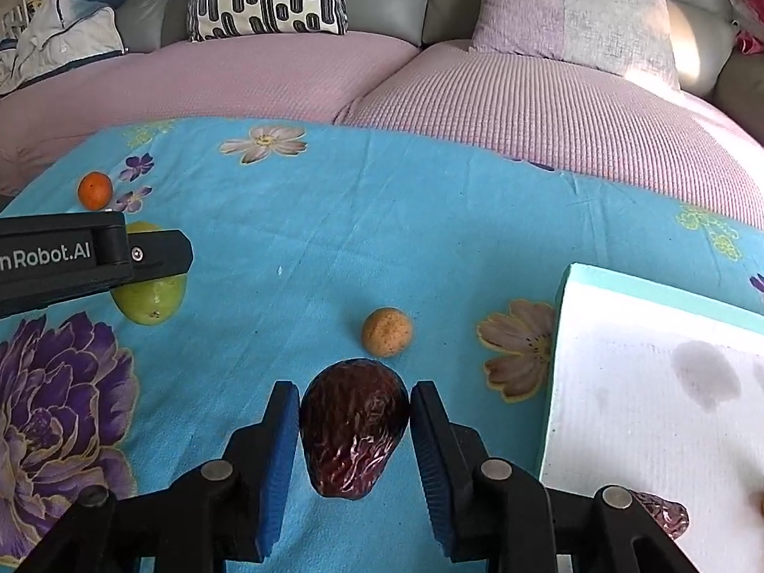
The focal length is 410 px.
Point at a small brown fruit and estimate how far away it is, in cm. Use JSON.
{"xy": [387, 330], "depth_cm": 20.3}
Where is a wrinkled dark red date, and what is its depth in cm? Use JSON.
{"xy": [353, 408], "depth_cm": 11.3}
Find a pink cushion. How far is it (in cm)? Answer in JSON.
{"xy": [309, 78], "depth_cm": 55.1}
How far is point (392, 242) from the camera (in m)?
0.274
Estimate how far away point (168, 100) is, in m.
0.543
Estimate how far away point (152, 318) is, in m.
0.163
